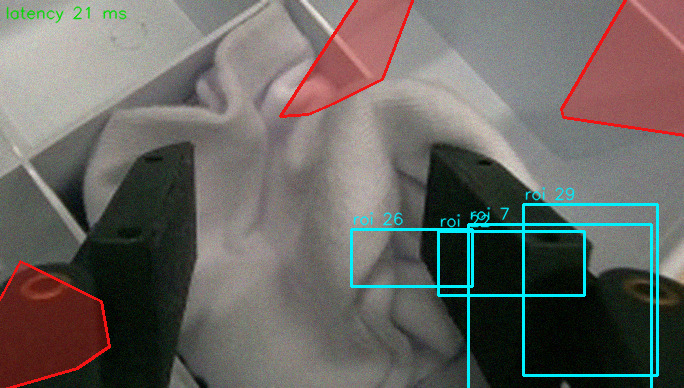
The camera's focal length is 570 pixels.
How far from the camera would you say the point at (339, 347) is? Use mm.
About 146 millimeters.

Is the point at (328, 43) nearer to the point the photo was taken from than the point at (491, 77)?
Yes.

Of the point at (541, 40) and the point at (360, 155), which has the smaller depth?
The point at (360, 155).

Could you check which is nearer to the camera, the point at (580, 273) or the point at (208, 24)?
The point at (580, 273).

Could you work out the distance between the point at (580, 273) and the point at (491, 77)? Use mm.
About 192 millimeters.

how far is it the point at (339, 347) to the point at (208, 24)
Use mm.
About 138 millimeters.

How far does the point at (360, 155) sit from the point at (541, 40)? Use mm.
About 133 millimeters.

